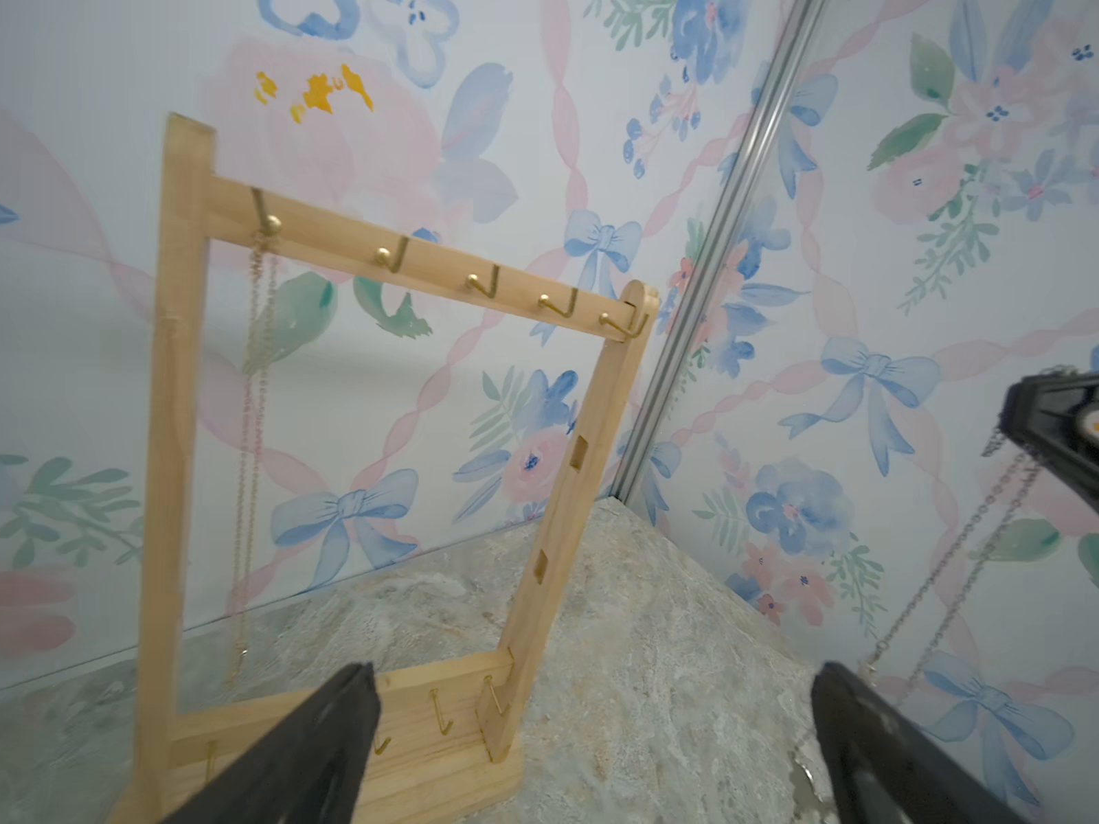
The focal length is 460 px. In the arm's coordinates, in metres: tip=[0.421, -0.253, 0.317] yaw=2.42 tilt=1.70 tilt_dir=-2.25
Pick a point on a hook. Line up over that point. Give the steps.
Hook: pixel (543, 301)
Going straight down, the gripper lands: below the image
Gap right in the image ≈ -0.043 m
Gap up in the image ≈ 0.174 m
Image right, in the arm's axes = (cos(yaw), sin(yaw)) = (cos(2.42), sin(2.42)) = (-0.751, 0.661)
Image up, in the arm's axes = (-sin(yaw), cos(yaw)) = (-0.661, -0.751)
Move = gap right × image right + gap up × image up = -0.043 × (-0.751, 0.661) + 0.174 × (-0.661, -0.751) = (-0.083, -0.159) m
New position = tip + move = (0.421, -0.253) + (-0.083, -0.159) = (0.338, -0.412) m
Distance to move = √((-0.083)² + (-0.159)²) = 0.179 m
Already lined up (within 0.02 m)? 0.179 ≥ 0.02, so no
